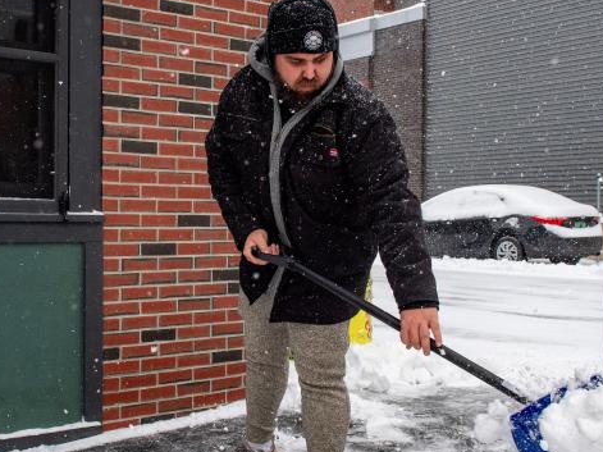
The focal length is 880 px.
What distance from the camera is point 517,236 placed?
1554cm

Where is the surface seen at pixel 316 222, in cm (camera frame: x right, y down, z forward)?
(5, -1, 319)

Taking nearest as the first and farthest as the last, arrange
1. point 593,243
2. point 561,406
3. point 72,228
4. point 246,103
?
point 561,406
point 246,103
point 72,228
point 593,243

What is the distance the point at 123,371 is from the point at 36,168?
1.11 m

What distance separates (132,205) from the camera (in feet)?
14.4

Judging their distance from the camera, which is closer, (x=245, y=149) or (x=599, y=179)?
(x=245, y=149)

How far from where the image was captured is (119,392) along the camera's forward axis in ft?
14.3

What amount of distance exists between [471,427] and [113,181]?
2.24 meters

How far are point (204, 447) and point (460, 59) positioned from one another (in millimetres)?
17443

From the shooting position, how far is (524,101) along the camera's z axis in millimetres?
18795

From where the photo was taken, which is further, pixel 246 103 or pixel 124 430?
pixel 124 430

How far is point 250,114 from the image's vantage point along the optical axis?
3236mm

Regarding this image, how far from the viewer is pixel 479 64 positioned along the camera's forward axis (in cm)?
1988

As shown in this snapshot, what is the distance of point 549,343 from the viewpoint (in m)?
7.60

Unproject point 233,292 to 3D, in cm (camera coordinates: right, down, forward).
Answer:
(-38, 37, 482)

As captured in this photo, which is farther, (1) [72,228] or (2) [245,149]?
(1) [72,228]

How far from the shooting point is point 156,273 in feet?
14.7

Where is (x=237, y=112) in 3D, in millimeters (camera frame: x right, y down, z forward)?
(-241, -425, 3267)

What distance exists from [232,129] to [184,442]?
171 centimetres

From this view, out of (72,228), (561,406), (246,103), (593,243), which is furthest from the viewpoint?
(593,243)

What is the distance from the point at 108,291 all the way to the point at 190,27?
1.46 m

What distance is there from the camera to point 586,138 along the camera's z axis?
58.0 feet

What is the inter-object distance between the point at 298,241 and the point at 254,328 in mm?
452
